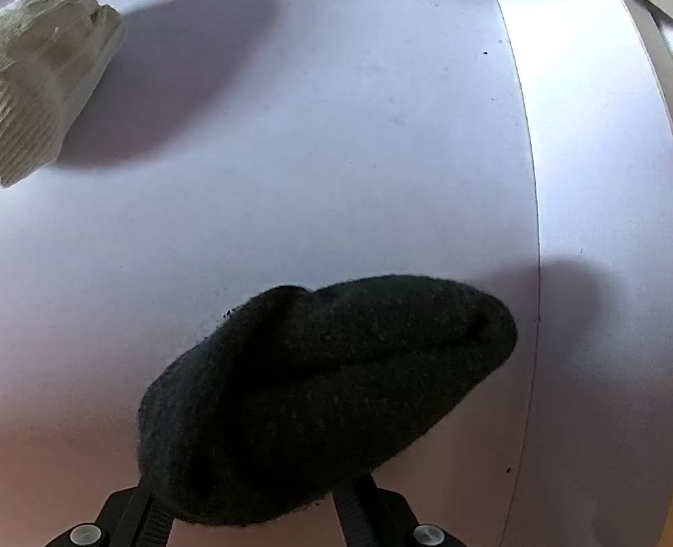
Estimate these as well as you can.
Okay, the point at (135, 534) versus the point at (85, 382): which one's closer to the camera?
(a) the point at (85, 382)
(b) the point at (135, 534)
(b) the point at (135, 534)
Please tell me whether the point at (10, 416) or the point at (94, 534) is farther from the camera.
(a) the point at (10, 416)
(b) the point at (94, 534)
(a) the point at (10, 416)
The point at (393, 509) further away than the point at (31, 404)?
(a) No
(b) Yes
(a) No
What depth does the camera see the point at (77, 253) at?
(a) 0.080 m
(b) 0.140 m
(b) 0.140 m
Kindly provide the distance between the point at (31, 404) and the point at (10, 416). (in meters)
0.013 m
